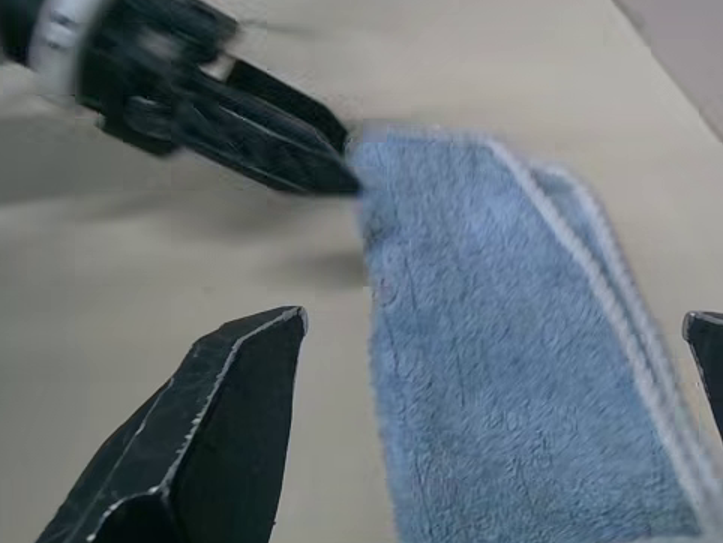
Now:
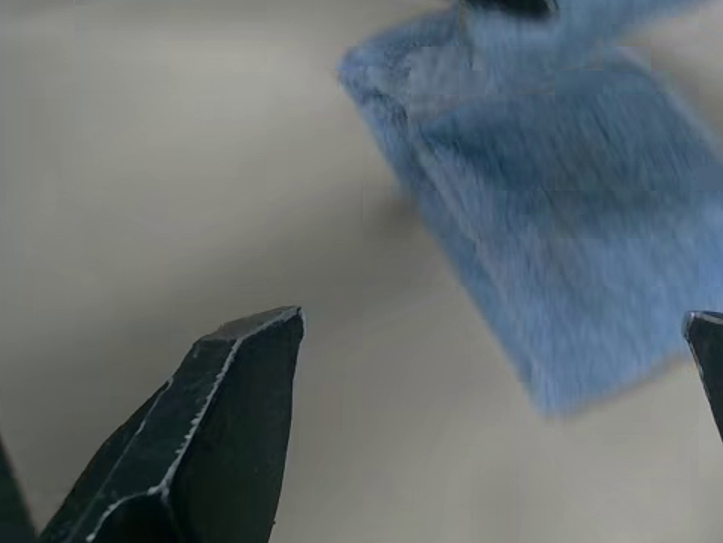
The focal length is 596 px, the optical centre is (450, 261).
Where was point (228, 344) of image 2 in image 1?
on the gripper
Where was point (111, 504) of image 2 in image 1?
on the gripper
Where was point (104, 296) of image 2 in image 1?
out of view
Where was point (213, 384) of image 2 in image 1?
on the gripper
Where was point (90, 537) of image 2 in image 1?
on the gripper
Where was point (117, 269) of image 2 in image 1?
out of view
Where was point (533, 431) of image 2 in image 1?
out of view
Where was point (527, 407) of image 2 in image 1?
out of view
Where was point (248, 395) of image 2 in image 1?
on the gripper
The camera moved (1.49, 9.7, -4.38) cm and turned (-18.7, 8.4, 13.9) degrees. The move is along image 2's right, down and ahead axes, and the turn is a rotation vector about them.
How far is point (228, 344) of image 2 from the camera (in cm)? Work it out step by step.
Match in image 1: it moves with the camera, so can't triangulate
Estimated depth ≈ 7.3 cm
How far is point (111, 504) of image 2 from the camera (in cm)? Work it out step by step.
Match in image 1: it moves with the camera, so can't triangulate
Estimated depth ≈ 5.3 cm
